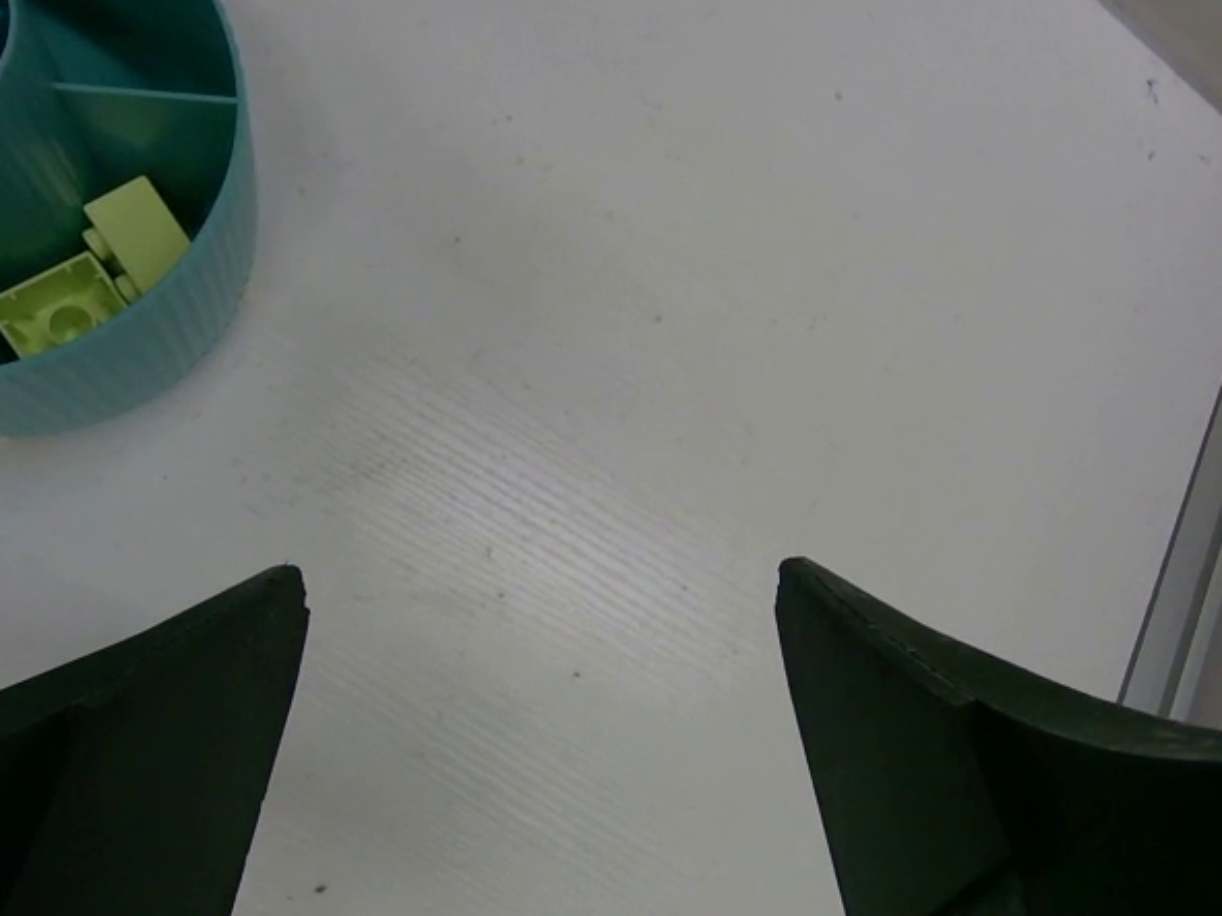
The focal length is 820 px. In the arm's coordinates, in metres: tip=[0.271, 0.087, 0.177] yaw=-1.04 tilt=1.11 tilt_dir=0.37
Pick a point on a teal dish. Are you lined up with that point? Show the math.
Teal dish: pixel (120, 96)
Spot straight below the gripper: (428, 615)
Gap right in the picture ≈ -0.091 m
Gap up in the picture ≈ 0.121 m
Picture right, in the arm's axes = (cos(yaw), sin(yaw)) = (cos(-1.04), sin(-1.04)) = (0.506, -0.862)
Picture up, in the arm's axes = (-sin(yaw), cos(yaw)) = (0.862, 0.506)
Move = gap right × picture right + gap up × picture up = -0.091 × (0.506, -0.862) + 0.121 × (0.862, 0.506) = (0.058, 0.140) m
Goal = tip + move = (0.271, 0.087) + (0.058, 0.140) = (0.329, 0.227) m
Distance to move = √(0.058² + 0.140²) = 0.152 m
Lined up (within 0.02 m)? 0.152 ≥ 0.02, so no
